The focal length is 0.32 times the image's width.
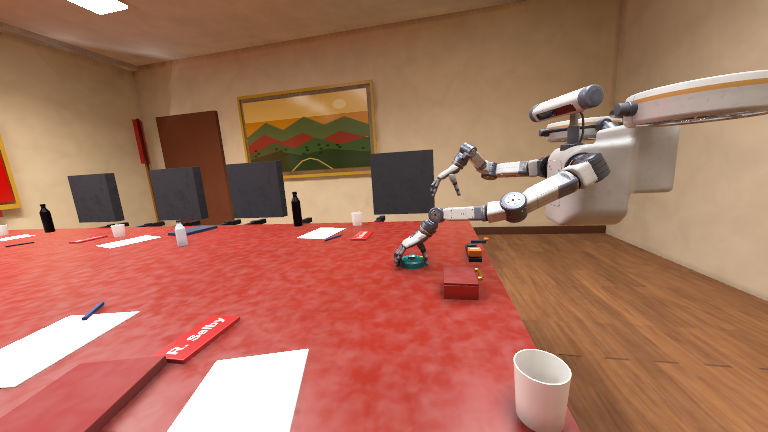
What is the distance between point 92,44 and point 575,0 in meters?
7.079

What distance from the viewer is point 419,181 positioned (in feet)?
7.427

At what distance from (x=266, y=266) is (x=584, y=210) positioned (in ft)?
4.196

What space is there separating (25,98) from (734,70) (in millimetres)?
8026

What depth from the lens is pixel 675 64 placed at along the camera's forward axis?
2804mm

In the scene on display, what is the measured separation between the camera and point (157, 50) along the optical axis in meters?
4.553

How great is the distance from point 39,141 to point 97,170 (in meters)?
0.741

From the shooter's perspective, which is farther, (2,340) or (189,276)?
(189,276)

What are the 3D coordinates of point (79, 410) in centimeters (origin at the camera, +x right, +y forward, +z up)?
(-52.3, 47.1, -33.4)

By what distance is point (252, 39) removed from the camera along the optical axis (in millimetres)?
4383

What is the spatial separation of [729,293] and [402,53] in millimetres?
4455

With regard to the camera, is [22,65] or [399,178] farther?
[22,65]

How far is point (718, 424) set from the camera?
117.3cm

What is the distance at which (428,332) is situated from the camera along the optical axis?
66.5 cm

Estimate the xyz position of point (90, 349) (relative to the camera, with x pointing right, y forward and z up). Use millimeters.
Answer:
(-729, 681, -332)

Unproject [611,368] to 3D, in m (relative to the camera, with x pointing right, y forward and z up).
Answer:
(1.256, 1.514, -0.842)

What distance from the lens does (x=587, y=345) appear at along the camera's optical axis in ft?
5.603

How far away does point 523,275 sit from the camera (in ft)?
9.136

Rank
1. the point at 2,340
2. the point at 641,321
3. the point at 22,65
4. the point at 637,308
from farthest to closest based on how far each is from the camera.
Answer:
the point at 22,65 > the point at 637,308 > the point at 641,321 > the point at 2,340

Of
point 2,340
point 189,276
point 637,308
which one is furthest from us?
point 637,308

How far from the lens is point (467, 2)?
12.251 feet

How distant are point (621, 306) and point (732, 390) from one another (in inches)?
31.89

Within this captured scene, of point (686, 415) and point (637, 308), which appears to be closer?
point (686, 415)
